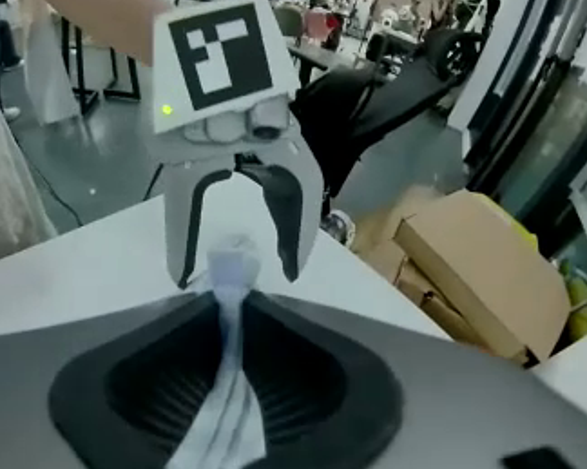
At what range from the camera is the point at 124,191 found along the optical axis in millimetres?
1235

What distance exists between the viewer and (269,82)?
0.474ft

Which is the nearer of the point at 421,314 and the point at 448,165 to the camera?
the point at 421,314

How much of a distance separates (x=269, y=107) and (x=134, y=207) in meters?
0.278

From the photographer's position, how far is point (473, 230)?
44.7 cm

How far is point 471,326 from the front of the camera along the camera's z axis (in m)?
0.381

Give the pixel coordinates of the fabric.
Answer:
(209, 468)

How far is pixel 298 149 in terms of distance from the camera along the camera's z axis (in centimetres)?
19.6

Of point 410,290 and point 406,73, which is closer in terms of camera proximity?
point 410,290

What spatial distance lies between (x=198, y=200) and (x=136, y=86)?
2092 millimetres

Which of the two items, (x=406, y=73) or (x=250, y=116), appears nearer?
(x=250, y=116)

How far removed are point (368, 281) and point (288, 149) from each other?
25.7cm

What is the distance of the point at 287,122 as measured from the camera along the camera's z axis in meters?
0.162

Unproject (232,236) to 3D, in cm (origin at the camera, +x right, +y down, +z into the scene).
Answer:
(-8.0, 0.4, 36.5)

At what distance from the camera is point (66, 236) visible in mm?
273

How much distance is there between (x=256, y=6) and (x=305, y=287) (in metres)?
0.306

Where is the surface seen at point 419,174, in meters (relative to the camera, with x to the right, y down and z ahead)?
(1.017, -0.435, 2.124)

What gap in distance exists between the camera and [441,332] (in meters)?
0.373
